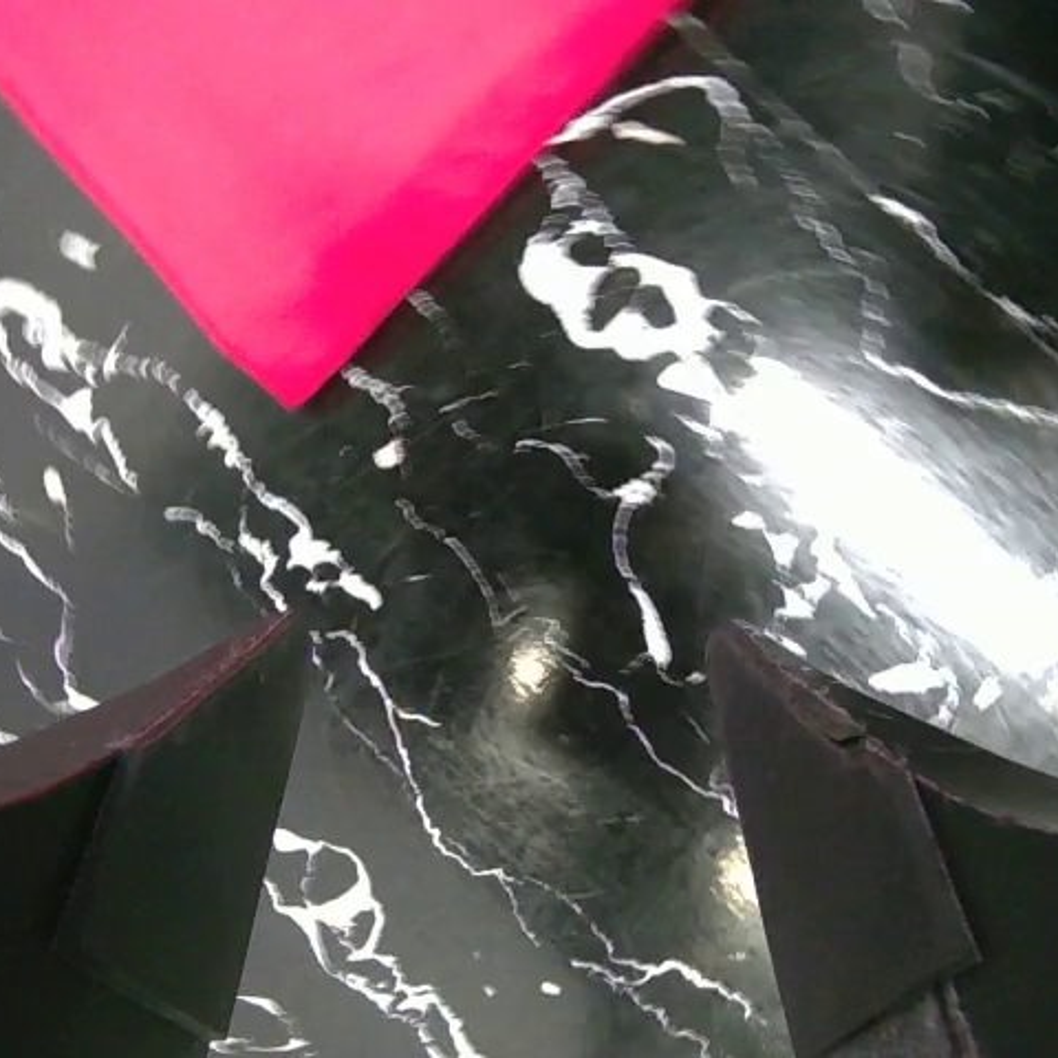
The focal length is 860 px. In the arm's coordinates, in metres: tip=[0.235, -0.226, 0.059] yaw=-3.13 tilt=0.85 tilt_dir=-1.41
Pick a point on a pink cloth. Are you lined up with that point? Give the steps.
Pink cloth: at (292, 155)
Spot straight below the gripper: (545, 615)
Gap right in the picture ≈ -0.053 m
Gap up in the picture ≈ 0.099 m
Picture right, in the arm's axes = (cos(yaw), sin(yaw)) = (cos(-3.13), sin(-3.13)) = (-1.000, -0.012)
Picture up, in the arm's axes = (-sin(yaw), cos(yaw)) = (0.012, -1.000)
Move = gap right * picture right + gap up * picture up = -0.053 * (-1.000, -0.012) + 0.099 * (0.012, -1.000) = (0.054, -0.098) m
Goal = tip + move = (0.235, -0.226) + (0.054, -0.098) = (0.289, -0.324) m
Length of the move = sqrt(0.054^2 + (-0.098)^2) = 0.112 m
Lined up (within 0.02 m)? 0.112 >= 0.02, so no
